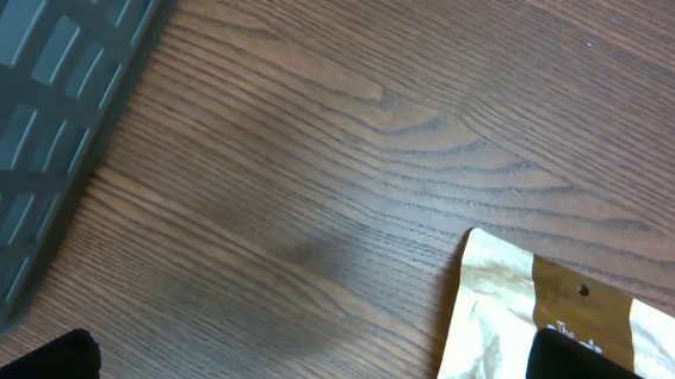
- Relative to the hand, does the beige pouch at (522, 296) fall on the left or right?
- right
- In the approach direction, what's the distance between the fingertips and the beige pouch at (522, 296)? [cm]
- around 11.2 centimeters
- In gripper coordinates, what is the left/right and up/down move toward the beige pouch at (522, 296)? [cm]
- right 12.8 centimeters, down 7.0 centimeters
